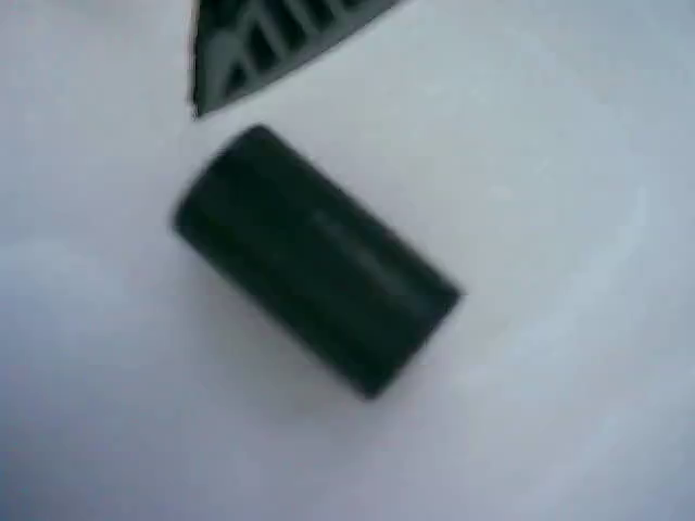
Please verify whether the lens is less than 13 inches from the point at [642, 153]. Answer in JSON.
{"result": true}
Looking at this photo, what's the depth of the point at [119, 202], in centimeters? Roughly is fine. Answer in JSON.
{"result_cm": 17}
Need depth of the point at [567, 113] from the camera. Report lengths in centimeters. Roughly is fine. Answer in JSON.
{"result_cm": 17}
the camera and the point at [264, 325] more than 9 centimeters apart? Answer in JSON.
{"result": true}
